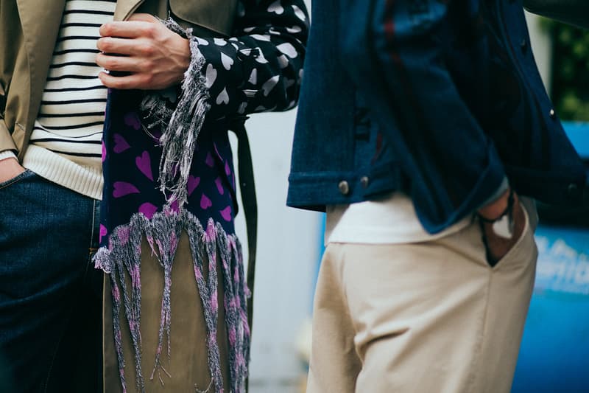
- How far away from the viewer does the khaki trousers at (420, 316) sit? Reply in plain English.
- Approximately 5.9ft.
